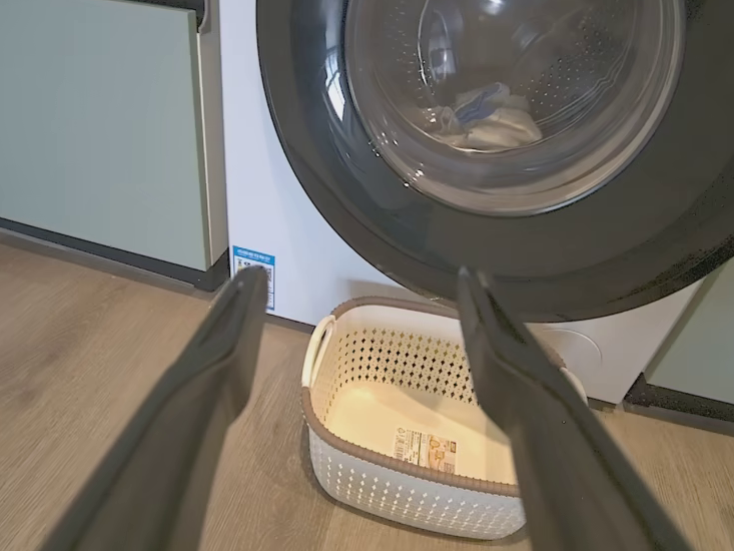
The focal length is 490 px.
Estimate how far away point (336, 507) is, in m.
0.562
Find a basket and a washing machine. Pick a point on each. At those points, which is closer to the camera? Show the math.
Basket: at (373, 382), depth ≈ 70.0 cm
Washing machine: at (542, 41), depth ≈ 47.8 cm
Compare the depths: 47.8 < 70.0
Closer: washing machine
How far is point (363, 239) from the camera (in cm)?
55.1
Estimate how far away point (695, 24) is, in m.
0.320
